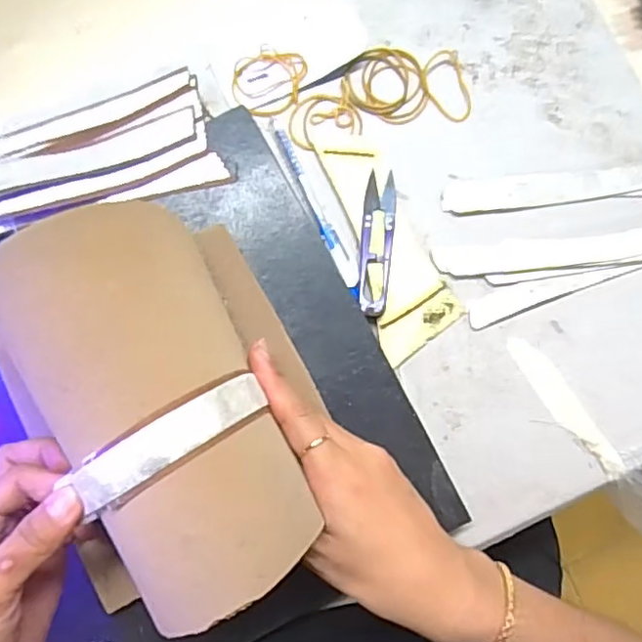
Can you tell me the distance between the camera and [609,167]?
42.2 cm

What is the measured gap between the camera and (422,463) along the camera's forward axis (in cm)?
38.1

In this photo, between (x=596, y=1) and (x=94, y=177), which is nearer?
(x=94, y=177)

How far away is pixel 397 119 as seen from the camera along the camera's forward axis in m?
0.42

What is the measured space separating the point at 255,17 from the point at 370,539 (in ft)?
1.16

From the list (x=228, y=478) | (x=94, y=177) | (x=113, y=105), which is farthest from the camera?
(x=113, y=105)

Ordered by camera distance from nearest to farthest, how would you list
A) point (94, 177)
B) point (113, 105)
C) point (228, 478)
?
point (228, 478) → point (94, 177) → point (113, 105)

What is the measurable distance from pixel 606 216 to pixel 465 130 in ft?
0.37

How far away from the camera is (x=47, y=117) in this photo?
1.339 feet

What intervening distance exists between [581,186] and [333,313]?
195mm

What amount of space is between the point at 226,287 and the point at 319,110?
145 mm

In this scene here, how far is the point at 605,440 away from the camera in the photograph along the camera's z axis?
41.0 cm

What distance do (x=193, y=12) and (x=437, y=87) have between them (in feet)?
0.59

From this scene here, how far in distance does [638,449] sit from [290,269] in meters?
0.26

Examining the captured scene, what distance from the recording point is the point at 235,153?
39.4 centimetres

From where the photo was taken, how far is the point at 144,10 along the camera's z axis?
0.43m

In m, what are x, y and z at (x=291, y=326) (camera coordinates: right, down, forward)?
(-0.019, 0.004, 0.387)

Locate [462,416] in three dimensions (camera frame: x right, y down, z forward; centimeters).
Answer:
(9.5, 6.4, 41.0)

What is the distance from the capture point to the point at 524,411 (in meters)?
0.41

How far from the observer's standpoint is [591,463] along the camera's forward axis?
16.03 inches

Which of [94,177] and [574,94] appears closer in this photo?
[94,177]

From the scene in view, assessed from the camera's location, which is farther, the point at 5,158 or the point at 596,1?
the point at 596,1

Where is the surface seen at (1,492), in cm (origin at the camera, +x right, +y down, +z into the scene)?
(-15.4, 8.3, 29.3)
